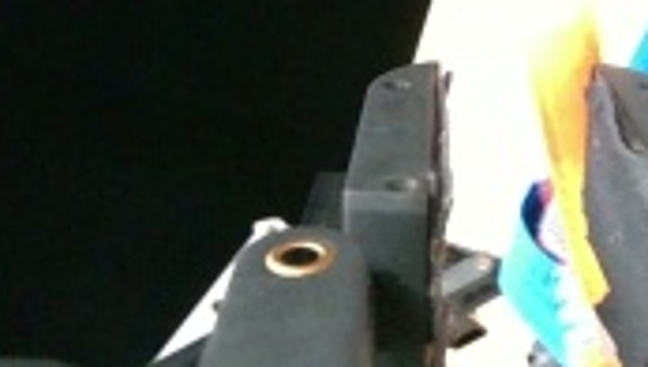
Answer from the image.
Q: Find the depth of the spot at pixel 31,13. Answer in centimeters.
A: The spot at pixel 31,13 sits about 113.2 cm away.
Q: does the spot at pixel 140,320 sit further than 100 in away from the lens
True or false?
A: false
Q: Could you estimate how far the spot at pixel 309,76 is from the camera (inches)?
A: Roughly 50.4 in.
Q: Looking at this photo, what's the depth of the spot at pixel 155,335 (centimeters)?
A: It's roughly 135.3 cm from the lens.
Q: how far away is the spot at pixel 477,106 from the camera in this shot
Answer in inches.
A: About 21.0 in from the camera.
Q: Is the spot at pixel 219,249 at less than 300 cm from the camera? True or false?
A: true
